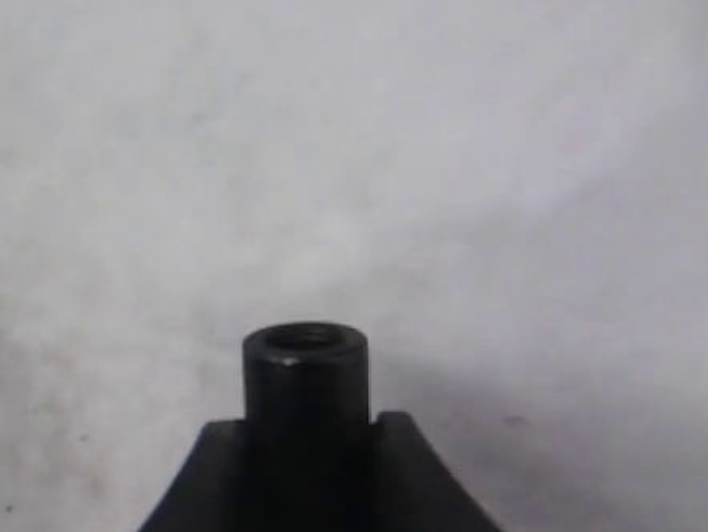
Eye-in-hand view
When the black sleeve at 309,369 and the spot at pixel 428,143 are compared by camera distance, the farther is the spot at pixel 428,143.
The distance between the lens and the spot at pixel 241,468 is 0.10 meters.
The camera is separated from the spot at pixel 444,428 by 0.17 meters.
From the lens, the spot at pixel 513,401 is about 0.16 meters away.
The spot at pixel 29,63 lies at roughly 0.17 meters from the camera.
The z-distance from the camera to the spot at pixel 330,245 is 0.17 meters.
